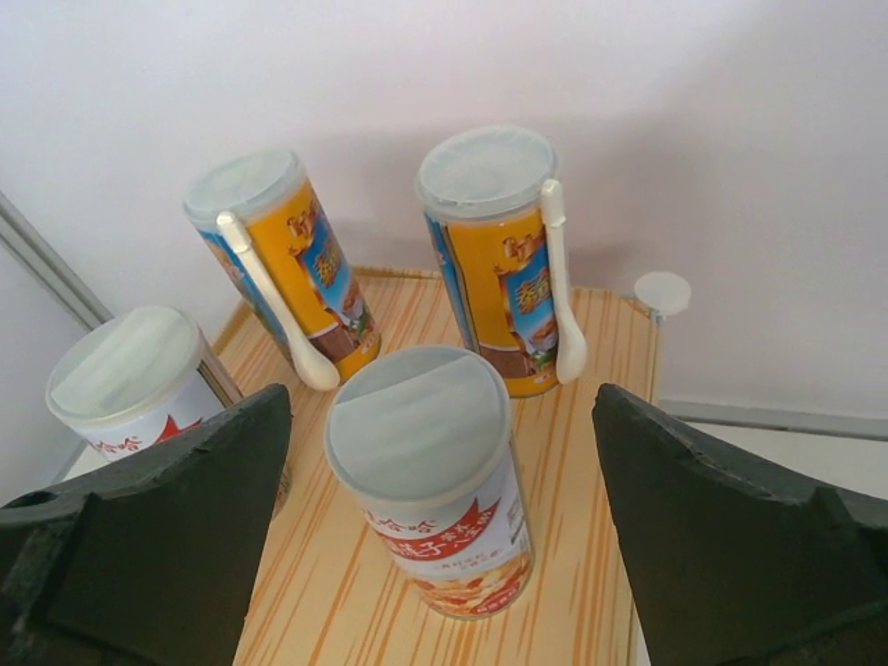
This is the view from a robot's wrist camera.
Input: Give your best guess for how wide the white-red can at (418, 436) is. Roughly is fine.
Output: 2 in
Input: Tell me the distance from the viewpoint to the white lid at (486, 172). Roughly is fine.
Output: 9 in
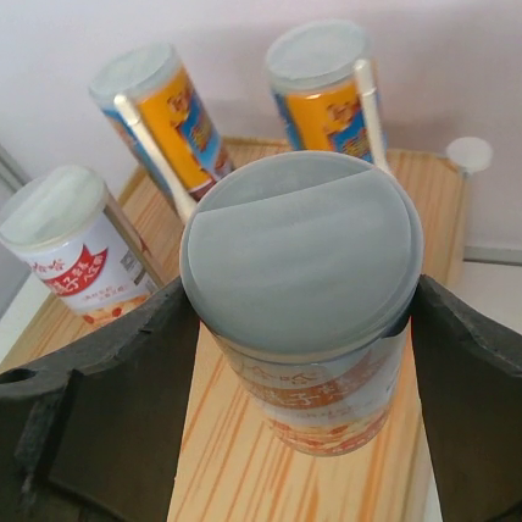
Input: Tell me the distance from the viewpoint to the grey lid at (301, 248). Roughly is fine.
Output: 5 in
